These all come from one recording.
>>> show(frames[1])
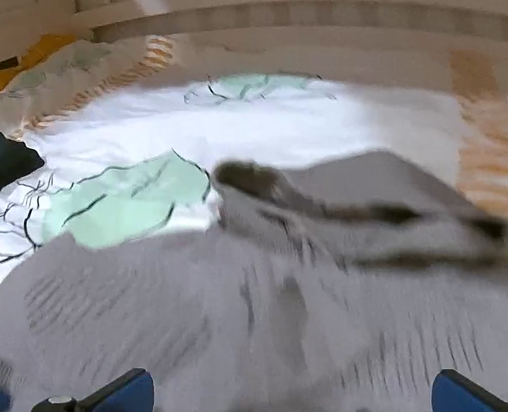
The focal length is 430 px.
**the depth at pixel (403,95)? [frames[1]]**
Approx. 69.2 cm

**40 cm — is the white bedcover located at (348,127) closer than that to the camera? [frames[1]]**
No

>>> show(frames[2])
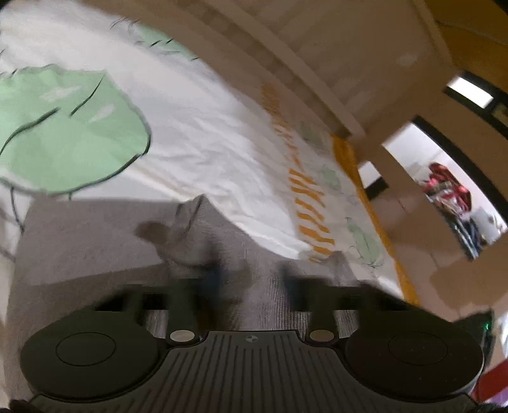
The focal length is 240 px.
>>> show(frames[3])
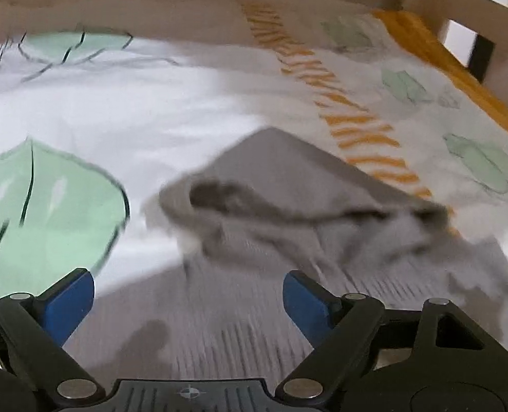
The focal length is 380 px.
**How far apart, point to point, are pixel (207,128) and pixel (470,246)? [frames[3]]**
Approx. 34.0 cm

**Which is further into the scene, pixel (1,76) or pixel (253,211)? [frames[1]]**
Pixel (1,76)

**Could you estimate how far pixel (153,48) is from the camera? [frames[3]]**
Approx. 59.9 cm

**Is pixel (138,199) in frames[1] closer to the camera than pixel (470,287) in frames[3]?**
No

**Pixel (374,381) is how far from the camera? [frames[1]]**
Approx. 21.1 cm

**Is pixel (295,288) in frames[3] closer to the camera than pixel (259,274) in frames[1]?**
Yes

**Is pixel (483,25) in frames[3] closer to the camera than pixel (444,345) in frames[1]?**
No

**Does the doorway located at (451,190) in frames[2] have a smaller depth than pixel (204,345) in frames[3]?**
No

